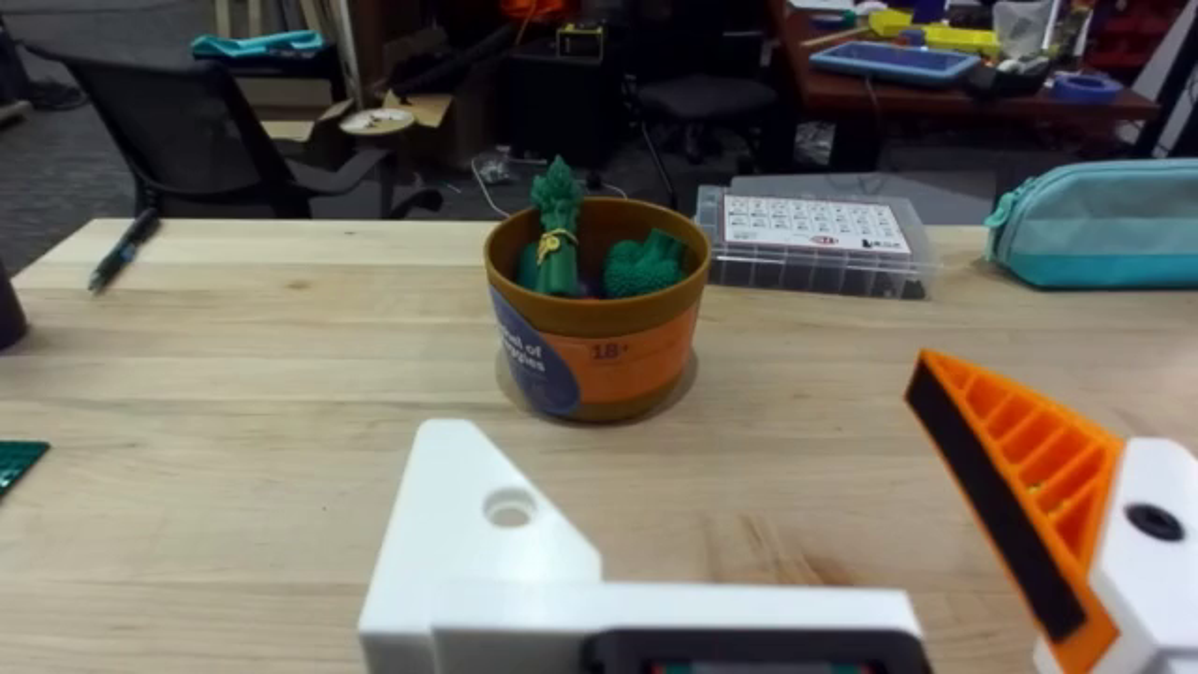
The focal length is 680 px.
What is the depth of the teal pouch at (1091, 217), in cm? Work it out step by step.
True size ≈ 10.0 cm
Edges: (1091, 163), (1091, 287)
Apparent size = 287 - 163 = 124 px
Depth = focal length · true size / apparent size = 680 · 10.0 / 124 = 54.8 cm
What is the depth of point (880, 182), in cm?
159.5
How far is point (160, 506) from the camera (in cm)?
37.7
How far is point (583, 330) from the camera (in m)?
0.378
